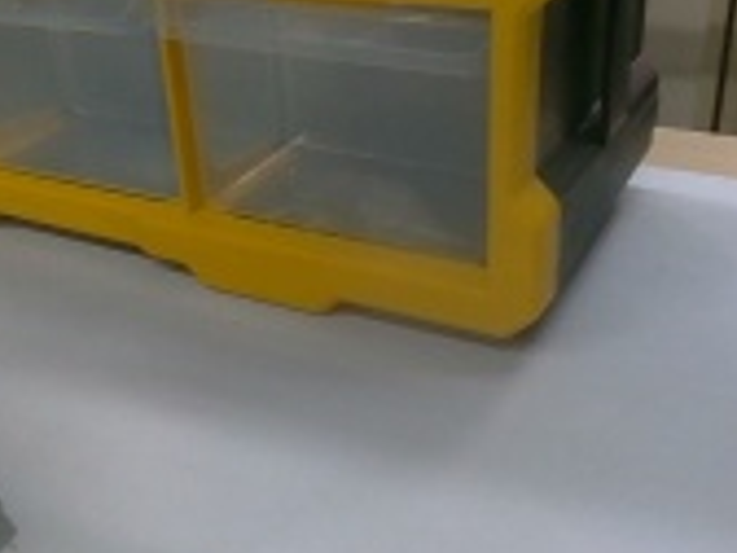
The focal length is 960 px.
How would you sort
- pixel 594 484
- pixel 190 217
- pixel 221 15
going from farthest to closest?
pixel 190 217, pixel 221 15, pixel 594 484

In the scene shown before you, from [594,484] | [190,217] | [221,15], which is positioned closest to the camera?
[594,484]

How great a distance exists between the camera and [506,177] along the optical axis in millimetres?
278

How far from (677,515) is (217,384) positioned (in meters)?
0.14

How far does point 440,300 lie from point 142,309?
109 mm

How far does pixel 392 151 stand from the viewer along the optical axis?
308 millimetres

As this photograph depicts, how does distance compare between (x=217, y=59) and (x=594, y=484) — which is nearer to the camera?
(x=594, y=484)

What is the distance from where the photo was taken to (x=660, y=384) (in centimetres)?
28.5

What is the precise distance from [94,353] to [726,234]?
0.774ft

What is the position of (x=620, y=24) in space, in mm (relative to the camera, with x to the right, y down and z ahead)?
(85, -85, 323)

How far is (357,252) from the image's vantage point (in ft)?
1.04

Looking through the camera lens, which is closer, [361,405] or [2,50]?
[361,405]

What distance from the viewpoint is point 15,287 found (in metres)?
0.36

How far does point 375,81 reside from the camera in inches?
11.75

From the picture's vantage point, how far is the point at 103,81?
0.35 m

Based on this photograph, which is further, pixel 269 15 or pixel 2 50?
pixel 2 50

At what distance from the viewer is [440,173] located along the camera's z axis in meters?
0.30

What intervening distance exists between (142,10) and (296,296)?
0.11m

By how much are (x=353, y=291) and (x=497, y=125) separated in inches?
3.13

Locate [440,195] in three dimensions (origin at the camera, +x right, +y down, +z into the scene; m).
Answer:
(0.023, -0.026, 0.306)

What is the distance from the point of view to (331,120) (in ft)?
1.02

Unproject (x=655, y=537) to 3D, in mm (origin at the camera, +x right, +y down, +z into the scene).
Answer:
(70, 64, 232)

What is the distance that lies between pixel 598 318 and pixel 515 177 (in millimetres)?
68
